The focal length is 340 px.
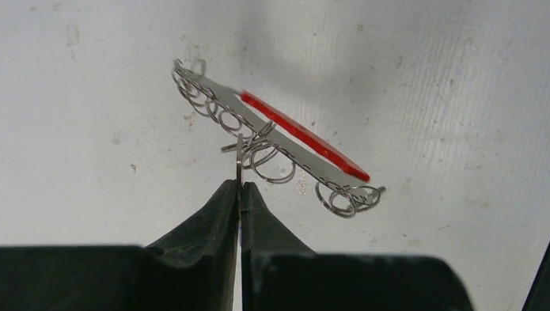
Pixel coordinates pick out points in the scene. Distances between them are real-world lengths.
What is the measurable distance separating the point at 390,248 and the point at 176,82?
27.4 cm

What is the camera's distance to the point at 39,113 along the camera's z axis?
1.286 feet

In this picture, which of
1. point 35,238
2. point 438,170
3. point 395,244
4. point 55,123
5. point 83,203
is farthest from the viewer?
point 35,238

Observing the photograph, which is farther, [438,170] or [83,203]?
[83,203]

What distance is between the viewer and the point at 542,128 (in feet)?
0.968

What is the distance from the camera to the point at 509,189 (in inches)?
12.38

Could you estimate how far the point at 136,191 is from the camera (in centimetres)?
39.6

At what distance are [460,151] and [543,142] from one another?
62mm

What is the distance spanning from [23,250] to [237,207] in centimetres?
9.7

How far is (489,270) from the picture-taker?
0.339 metres

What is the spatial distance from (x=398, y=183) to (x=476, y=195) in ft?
0.223

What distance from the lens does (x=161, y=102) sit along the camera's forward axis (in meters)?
0.356

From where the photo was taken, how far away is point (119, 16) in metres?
0.337

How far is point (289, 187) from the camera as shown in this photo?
35.6 centimetres

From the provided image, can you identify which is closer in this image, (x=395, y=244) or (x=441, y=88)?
(x=441, y=88)

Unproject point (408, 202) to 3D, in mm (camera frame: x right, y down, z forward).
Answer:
(127, 44, 335)

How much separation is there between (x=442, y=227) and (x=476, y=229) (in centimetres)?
2.8

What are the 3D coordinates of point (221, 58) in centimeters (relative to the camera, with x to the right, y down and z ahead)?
(-5.2, -9.4, 33.0)

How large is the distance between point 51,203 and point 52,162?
6.0 centimetres

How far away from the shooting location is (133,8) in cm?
33.2

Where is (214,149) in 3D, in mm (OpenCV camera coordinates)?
(-64, -7, 360)

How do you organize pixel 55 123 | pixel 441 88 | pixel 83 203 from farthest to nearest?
pixel 83 203 → pixel 55 123 → pixel 441 88

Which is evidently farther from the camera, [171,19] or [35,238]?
[35,238]
